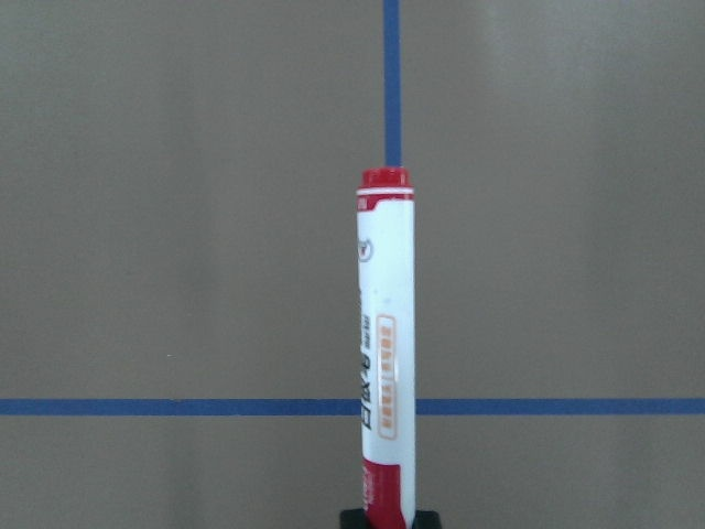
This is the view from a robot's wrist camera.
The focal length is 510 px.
Operator: How much distance separates the camera from the point at (520, 23)?
Robot: ~12.7 in
Operator: What's the camera's distance to the point at (678, 382)?
Robot: ~12.4 in
Operator: What distance separates the point at (535, 334) from the point at (626, 316)?
Robot: ~2.3 in
Operator: What distance is the point at (203, 387) from the camera at?
Robot: ~12.3 in
